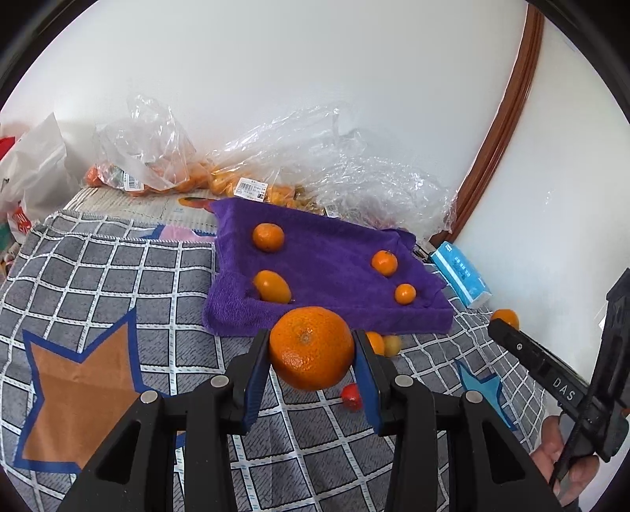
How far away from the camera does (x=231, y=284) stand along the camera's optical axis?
197 millimetres

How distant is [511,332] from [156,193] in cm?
49.0

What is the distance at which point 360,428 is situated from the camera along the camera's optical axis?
177 millimetres

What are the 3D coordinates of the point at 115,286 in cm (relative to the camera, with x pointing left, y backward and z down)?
(19.2, -18.2, 1.2)

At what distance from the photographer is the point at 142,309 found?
0.589ft

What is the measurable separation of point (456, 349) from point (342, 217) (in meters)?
0.312

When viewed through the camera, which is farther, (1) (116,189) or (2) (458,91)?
(2) (458,91)

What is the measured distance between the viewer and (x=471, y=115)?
1.597ft

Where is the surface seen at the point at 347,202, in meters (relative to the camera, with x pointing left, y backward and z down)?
(-0.068, -0.442, -0.136)

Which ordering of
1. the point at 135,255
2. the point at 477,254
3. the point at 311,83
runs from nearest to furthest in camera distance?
the point at 135,255, the point at 311,83, the point at 477,254

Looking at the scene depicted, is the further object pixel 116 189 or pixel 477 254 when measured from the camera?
pixel 477 254

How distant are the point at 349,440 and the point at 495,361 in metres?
0.353

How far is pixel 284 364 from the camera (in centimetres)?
9.8

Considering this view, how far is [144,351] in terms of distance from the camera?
0.152m

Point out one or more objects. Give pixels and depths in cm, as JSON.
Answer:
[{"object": "yellowish fruit", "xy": [393, 345], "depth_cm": 25.0}, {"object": "small red fruit", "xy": [351, 396], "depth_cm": 18.5}, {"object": "purple towel tray", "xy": [341, 282], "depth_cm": 33.1}]

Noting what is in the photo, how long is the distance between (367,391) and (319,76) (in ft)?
1.757

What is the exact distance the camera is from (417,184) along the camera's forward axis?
0.363 m

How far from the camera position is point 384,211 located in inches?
18.48
